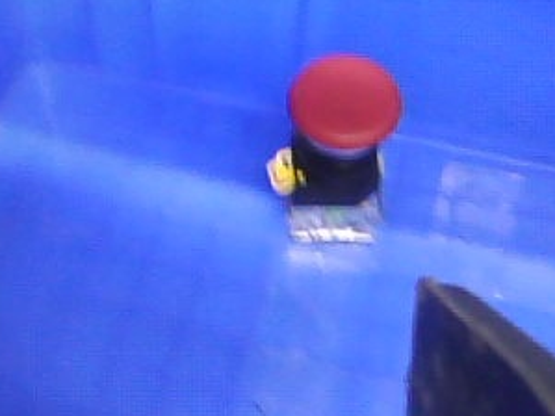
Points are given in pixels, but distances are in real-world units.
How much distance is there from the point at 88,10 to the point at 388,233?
154 mm

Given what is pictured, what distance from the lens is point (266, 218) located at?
37.4 centimetres

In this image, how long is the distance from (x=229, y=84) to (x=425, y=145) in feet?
0.283

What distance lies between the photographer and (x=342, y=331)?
349 millimetres

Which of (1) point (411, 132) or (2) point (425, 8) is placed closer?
(2) point (425, 8)

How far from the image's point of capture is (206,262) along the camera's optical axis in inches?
14.25

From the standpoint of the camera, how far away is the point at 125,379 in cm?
33.5

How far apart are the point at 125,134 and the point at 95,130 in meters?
0.013

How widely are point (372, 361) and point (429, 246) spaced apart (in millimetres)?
54

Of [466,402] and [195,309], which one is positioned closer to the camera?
[466,402]

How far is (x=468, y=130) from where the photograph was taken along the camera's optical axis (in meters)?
0.383

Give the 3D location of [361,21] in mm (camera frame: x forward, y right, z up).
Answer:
(347, 32, 70)

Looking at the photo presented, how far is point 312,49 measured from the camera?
36.5 cm

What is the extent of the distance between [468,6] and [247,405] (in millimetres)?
160

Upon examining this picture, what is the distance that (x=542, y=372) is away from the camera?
96mm

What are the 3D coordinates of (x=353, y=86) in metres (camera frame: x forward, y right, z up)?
(0.317, 0.026, 0.042)

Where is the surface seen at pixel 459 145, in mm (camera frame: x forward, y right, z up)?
(392, 74, 26)

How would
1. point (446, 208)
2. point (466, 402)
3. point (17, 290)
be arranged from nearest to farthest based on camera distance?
point (466, 402), point (17, 290), point (446, 208)

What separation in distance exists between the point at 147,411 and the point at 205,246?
0.069m

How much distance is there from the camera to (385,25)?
0.345 m

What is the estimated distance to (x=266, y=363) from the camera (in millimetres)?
341

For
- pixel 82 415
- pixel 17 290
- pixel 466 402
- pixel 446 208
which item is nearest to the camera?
pixel 466 402
